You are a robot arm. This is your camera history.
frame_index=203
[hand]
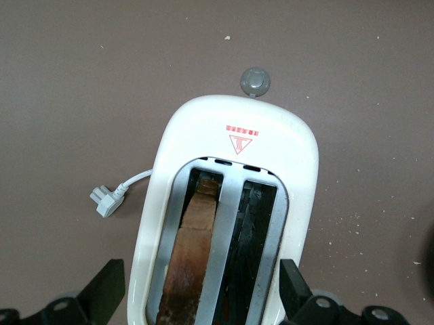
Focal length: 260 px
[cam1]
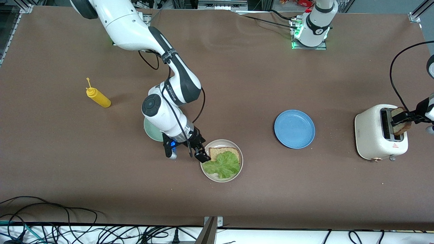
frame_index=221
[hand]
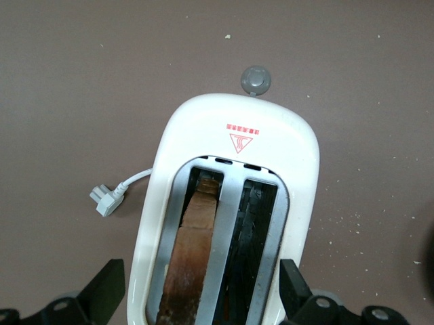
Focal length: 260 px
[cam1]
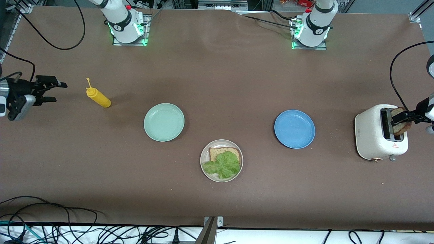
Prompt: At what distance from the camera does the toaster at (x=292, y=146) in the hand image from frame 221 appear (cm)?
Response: 19.2 cm.

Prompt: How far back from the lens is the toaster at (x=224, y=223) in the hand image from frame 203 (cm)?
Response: 20.1 cm.

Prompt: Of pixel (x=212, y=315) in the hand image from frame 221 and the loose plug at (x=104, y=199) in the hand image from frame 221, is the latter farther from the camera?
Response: Yes.

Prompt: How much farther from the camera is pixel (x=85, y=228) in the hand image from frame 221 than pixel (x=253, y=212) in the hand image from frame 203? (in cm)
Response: 15.4 cm.

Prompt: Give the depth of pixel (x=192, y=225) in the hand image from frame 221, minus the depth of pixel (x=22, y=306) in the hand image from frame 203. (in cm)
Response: -22.7 cm.

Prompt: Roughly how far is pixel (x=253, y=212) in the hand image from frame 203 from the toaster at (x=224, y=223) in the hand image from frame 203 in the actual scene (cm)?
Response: 2.8 cm.

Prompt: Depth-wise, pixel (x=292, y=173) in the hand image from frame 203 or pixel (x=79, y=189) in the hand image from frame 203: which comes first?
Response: Pixel (x=292, y=173) in the hand image from frame 203.

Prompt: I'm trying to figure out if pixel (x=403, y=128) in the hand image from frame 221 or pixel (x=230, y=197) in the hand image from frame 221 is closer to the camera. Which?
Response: Pixel (x=230, y=197) in the hand image from frame 221.

